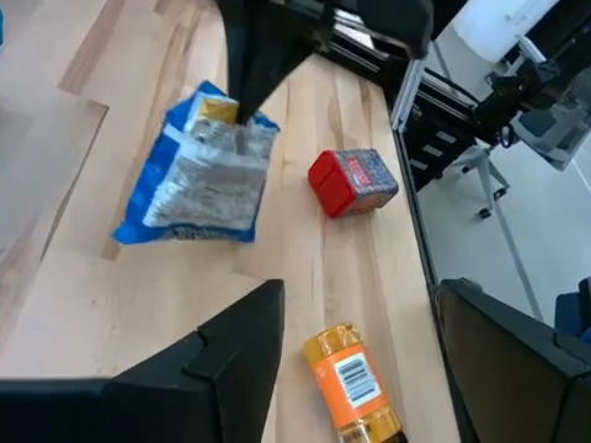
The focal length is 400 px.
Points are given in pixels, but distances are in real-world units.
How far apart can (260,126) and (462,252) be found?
200.0 centimetres

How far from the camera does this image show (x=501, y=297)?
1.990 m

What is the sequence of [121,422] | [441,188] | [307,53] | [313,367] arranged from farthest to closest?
1. [441,188]
2. [313,367]
3. [307,53]
4. [121,422]

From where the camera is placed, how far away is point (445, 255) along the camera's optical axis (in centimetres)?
196.7

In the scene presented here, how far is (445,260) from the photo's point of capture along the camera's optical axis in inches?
76.39

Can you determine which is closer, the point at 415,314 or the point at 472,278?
the point at 415,314

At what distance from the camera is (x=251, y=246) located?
36.7cm

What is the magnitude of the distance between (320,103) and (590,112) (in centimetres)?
210.2

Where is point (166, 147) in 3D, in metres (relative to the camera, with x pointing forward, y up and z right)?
(0.248, 0.045, -0.077)

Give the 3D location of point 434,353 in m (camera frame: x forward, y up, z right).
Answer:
(0.397, -0.136, 0.143)

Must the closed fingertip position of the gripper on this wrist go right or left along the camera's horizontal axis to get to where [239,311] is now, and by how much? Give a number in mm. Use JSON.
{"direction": "left", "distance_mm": 31}

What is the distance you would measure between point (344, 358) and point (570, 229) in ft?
11.005

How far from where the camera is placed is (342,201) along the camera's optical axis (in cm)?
41.9

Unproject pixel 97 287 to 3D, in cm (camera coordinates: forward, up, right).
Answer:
(28.7, -4.6, -13.6)

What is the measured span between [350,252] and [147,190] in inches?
9.05

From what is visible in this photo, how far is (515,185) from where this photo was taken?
9.350 ft

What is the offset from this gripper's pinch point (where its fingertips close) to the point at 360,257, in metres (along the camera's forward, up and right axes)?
(0.316, -0.019, 0.050)

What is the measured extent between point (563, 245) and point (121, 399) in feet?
10.778

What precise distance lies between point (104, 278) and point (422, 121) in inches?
24.32

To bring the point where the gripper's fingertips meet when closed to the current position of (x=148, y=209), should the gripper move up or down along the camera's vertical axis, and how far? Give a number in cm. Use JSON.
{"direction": "up", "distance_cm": 2.7}

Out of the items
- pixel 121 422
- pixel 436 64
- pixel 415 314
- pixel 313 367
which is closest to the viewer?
pixel 121 422

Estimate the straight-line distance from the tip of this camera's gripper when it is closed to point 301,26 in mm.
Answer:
186

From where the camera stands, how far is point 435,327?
417mm

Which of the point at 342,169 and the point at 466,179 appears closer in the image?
the point at 342,169

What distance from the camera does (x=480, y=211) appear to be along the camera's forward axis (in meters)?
2.384

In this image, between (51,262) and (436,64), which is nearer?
(51,262)

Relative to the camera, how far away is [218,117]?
0.823ft
